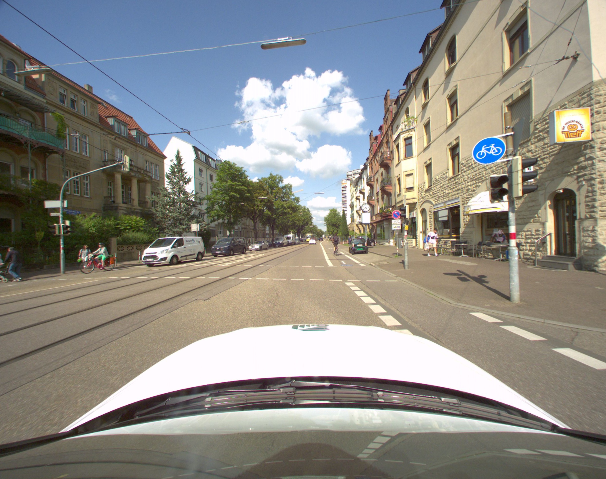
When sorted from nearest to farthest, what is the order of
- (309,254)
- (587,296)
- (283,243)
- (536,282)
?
(587,296) → (536,282) → (309,254) → (283,243)

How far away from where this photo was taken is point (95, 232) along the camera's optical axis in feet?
57.2

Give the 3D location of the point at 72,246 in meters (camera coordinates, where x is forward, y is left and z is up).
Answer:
(16.88, 17.46, -0.62)

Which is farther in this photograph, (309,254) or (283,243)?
(283,243)

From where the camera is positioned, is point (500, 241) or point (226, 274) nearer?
point (226, 274)

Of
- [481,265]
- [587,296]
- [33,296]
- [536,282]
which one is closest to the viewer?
[587,296]

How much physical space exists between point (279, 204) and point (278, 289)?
143ft

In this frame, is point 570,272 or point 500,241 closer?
point 570,272

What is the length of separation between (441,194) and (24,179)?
30214 mm

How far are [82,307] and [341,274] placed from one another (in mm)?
7897

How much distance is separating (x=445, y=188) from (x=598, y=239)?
32.2 feet

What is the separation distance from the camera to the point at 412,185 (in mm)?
21414

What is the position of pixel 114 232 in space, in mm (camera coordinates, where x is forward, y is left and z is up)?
(19267, 16372, 466)

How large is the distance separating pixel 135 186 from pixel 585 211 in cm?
3447

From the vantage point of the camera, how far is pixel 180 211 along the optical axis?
26545 millimetres

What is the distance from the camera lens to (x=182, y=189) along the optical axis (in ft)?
88.7

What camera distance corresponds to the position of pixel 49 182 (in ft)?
63.6

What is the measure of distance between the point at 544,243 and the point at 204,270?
575 inches

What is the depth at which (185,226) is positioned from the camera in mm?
26323

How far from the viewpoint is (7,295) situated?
7.10 metres

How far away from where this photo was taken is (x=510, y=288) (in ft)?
16.6

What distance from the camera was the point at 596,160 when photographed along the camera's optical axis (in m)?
7.06

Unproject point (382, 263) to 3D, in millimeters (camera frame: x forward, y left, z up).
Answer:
(12395, -4101, -1360)
